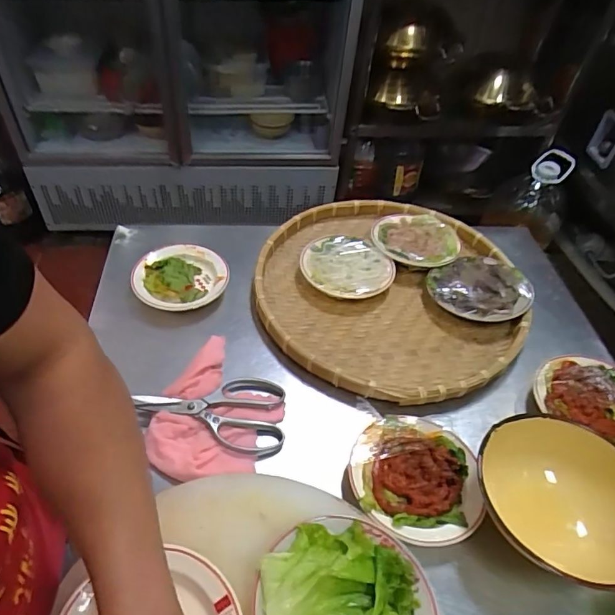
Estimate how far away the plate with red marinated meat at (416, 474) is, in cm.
54.7
